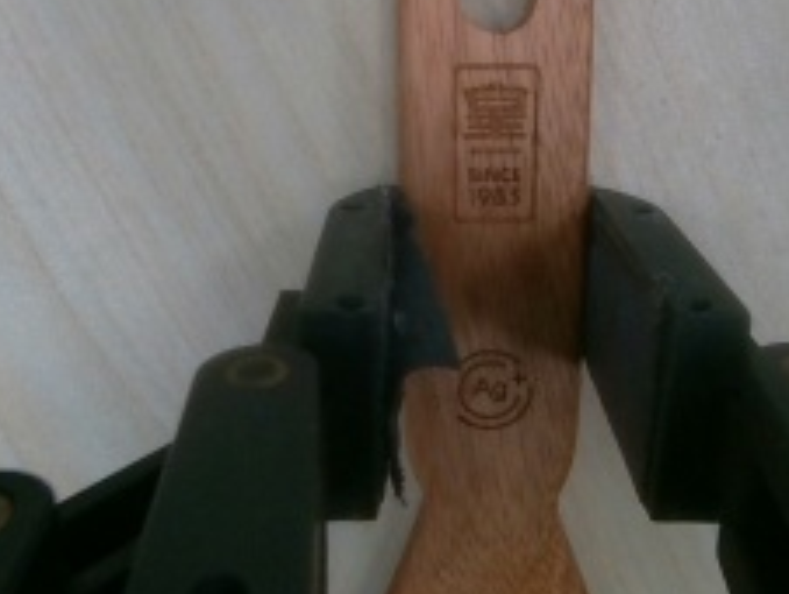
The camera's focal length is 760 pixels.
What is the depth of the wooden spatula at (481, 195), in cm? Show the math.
Actual size ~ 2.1 cm
Endpoints: (405, 195), (583, 196)
Apparent size = sqrt((583 - 405)**2 + (196 - 195)**2) = 178 px
Distance from the camera = focal length * actual size / apparent size = 760 * 2.1 / 178 = 9.0 cm
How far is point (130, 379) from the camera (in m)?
0.118
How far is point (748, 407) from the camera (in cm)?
6.8
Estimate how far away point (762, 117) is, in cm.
11.1
